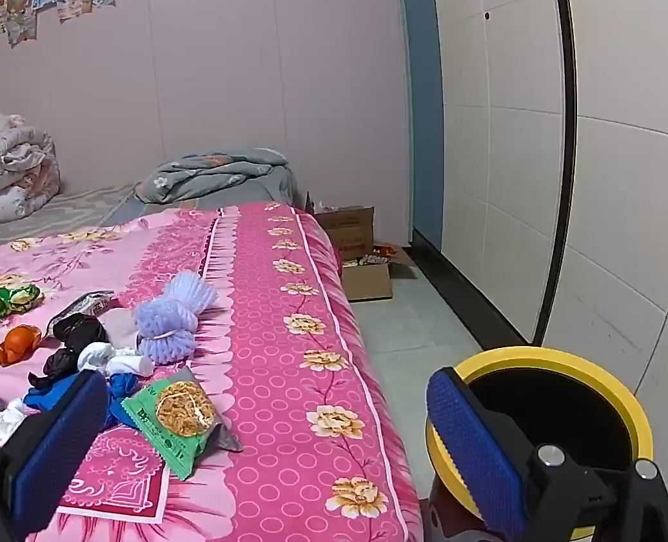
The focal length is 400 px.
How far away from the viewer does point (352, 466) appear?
0.930ft

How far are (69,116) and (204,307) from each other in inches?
70.82

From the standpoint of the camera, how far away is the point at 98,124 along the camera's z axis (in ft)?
5.290

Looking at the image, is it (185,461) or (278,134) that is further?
(278,134)

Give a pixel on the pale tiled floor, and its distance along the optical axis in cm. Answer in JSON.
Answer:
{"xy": [409, 318], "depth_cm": 159.7}

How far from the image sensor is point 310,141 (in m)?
1.820

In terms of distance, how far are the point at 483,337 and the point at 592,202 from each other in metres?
0.709

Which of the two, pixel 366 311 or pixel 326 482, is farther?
pixel 366 311

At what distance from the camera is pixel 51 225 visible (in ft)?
3.788

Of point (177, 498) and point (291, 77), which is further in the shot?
point (291, 77)

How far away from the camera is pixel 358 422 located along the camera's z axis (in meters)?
0.336

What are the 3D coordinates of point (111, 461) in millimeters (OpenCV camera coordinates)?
(-163, 150, 242)

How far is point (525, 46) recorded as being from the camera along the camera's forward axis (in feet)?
2.808

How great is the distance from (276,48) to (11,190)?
136.3cm

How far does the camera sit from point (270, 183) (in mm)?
1403

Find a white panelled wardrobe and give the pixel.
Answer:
(621,129)

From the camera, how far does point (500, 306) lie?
48.66 inches

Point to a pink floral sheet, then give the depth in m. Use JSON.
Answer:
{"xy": [281, 419], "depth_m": 0.326}

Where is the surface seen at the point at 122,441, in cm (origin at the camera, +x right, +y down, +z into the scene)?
(-16.8, 14.4, 27.0)

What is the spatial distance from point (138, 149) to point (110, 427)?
5.823 feet
